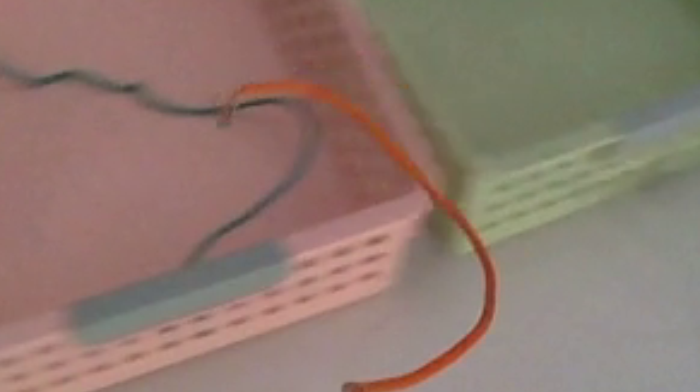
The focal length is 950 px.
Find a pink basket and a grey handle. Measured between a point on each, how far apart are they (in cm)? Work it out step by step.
Pink basket: pixel (25, 222), depth: about 43.2 cm
Grey handle: pixel (244, 272), depth: about 33.0 cm
Gap across the image: about 11.3 cm
Depth gap = 43.2 - 33.0 = 10.2 cm
Straight-line distance = sqrt(gap across the image^2 + depth gap^2) = sqrt(11.3^2 + 10.2^2) = 15.2 cm
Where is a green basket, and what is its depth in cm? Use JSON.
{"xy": [677, 25], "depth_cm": 50.5}
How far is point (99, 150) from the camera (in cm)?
45.3
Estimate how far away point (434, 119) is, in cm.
37.0
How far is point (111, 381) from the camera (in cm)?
39.1
